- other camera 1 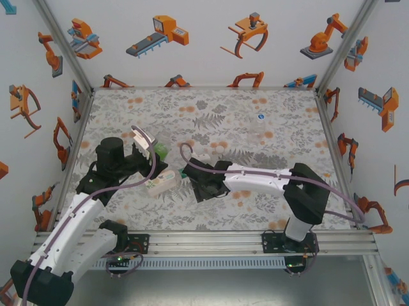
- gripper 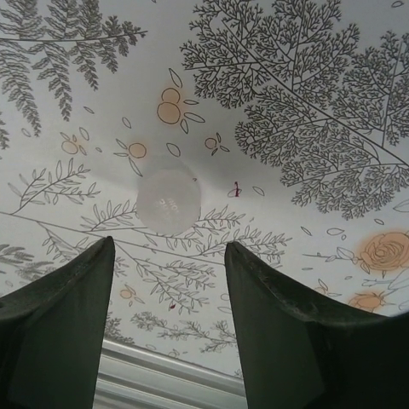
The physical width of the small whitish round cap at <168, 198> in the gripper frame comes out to 1.3 inches.
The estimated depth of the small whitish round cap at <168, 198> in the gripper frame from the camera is 6.9 inches.
